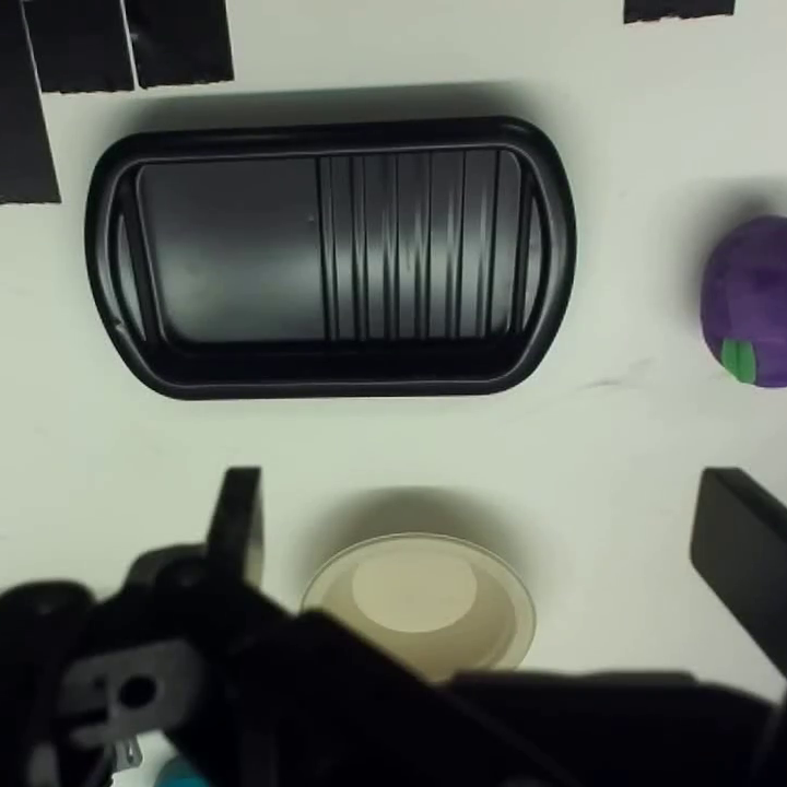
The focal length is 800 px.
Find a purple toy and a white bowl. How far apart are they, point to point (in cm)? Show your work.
Purple toy: pixel (779, 300), depth ≈ 39.2 cm
White bowl: pixel (417, 590), depth ≈ 57.4 cm
Difference across the image ≈ 24.2 cm
Depth difference = 57.4 - 39.2 = 18.2 cm
Distance = √(difference across the image² + depth difference²) = √(24.2² + 18.2²) = 30.3 cm
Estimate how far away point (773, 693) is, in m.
0.614
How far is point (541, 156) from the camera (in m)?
0.394
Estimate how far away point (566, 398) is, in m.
0.493
